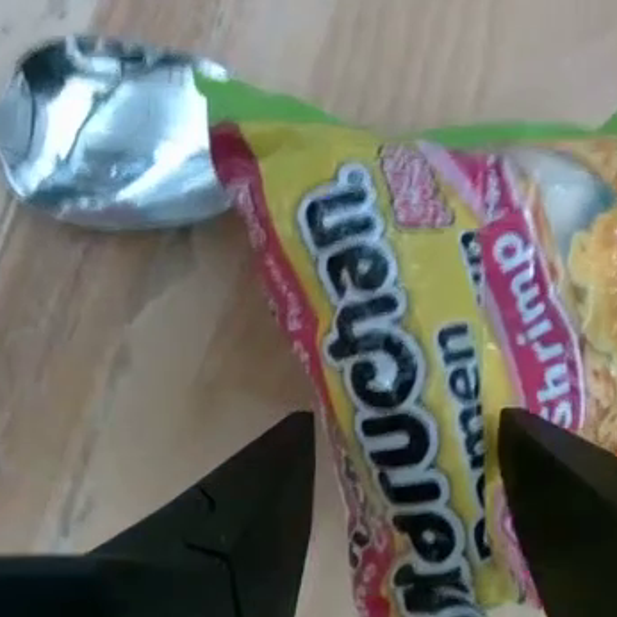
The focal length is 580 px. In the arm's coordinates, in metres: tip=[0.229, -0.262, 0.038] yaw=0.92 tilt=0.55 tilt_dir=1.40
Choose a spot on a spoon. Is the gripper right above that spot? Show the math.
Spoon: pixel (115, 132)
Spot straight below the gripper: (402, 427)
Offset right in the image ≈ -0.044 m
Offset up in the image ≈ 0.057 m
Image right, in the arm's axes = (cos(yaw), sin(yaw)) = (cos(0.92), sin(0.92)) = (0.606, 0.796)
Image up, in the arm's axes = (-sin(yaw), cos(yaw)) = (-0.796, 0.606)
Move = offset right * image right + offset up * image up = -0.044 * (0.606, 0.796) + 0.057 * (-0.796, 0.606) = (-0.072, 0.000) m
New position = tip + move = (0.229, -0.262) + (-0.072, 0.000) = (0.157, -0.262) m
Distance to move = sqrt((-0.072)^2 + 0.000^2) = 0.072 m
Lined up (within 0.02 m)? 0.072 >= 0.02, so no
